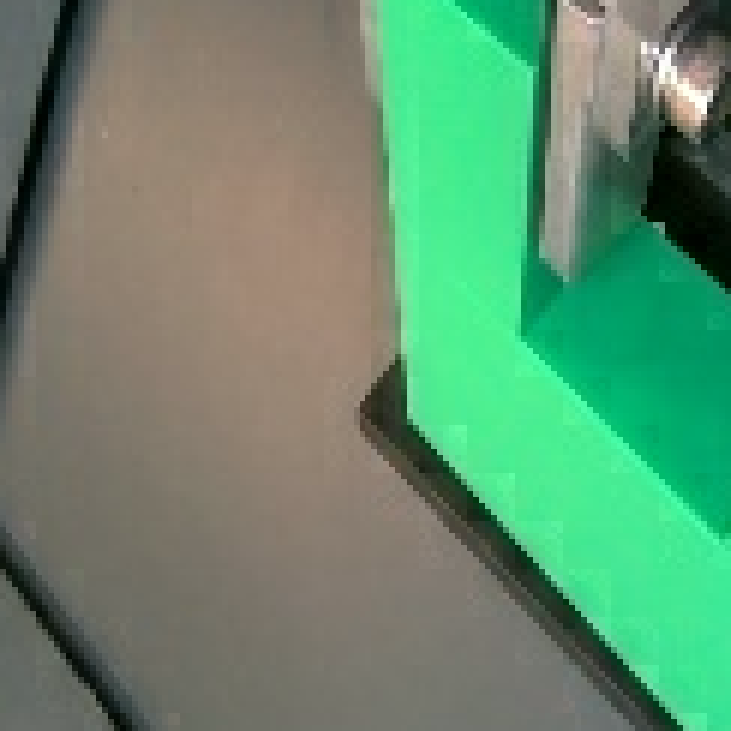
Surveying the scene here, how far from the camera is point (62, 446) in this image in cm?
33.1

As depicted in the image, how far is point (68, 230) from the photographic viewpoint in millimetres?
314

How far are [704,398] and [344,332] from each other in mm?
129

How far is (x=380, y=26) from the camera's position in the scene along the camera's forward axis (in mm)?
138

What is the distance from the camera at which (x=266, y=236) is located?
27.0 cm

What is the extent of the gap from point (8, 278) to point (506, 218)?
244 millimetres

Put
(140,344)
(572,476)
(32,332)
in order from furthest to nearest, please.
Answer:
(32,332)
(140,344)
(572,476)

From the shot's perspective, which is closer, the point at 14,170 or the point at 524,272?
the point at 524,272

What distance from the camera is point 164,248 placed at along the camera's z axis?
0.292 meters

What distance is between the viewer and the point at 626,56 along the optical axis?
104 mm

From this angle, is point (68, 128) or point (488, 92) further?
point (68, 128)

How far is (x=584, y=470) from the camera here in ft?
0.515

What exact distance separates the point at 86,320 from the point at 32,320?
0.027m

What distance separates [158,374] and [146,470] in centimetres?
2.5

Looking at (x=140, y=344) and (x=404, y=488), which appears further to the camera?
(x=140, y=344)

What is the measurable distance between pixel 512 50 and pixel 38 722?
0.276 meters

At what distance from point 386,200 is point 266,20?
0.053 meters

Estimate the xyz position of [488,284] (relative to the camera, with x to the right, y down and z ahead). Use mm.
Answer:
(20, -10, 151)

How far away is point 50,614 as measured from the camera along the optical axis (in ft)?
1.138

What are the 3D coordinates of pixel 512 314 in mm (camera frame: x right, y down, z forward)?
(24, -6, 151)

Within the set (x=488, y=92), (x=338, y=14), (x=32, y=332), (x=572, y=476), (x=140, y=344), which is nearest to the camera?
(x=488, y=92)

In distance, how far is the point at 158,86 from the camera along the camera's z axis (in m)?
0.285

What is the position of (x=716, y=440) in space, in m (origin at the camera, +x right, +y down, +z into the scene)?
(0.055, 0.009, 0.141)
